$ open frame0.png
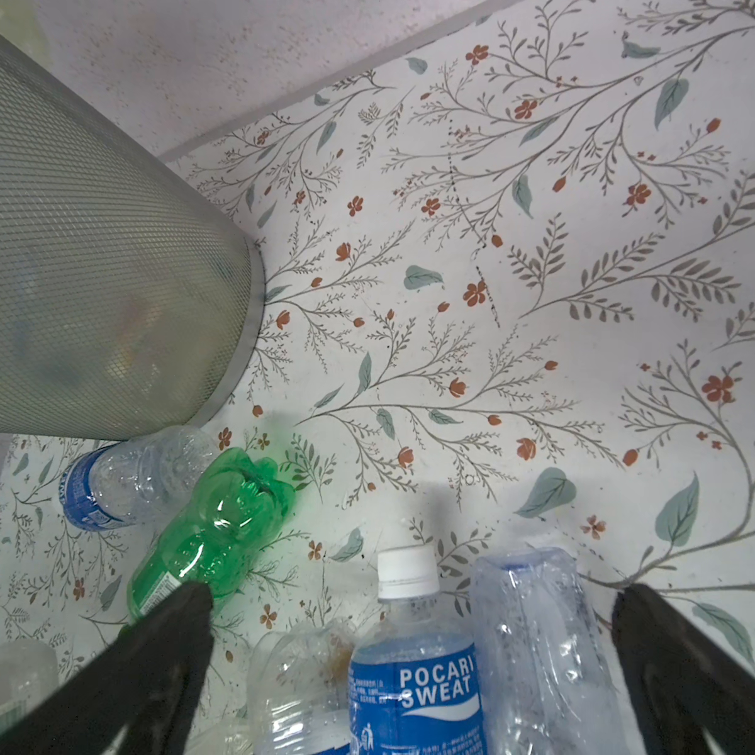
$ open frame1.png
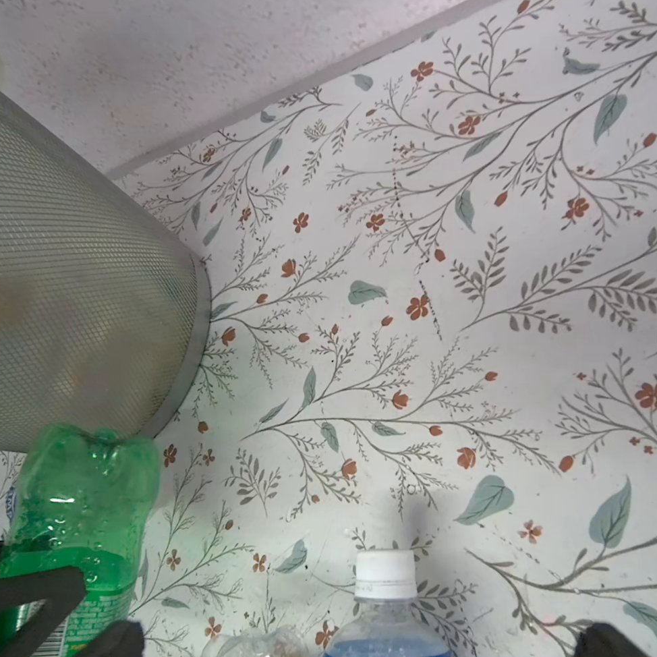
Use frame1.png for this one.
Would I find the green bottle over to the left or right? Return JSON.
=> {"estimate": "left"}
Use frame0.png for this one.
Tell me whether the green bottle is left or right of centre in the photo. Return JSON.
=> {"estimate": "left"}
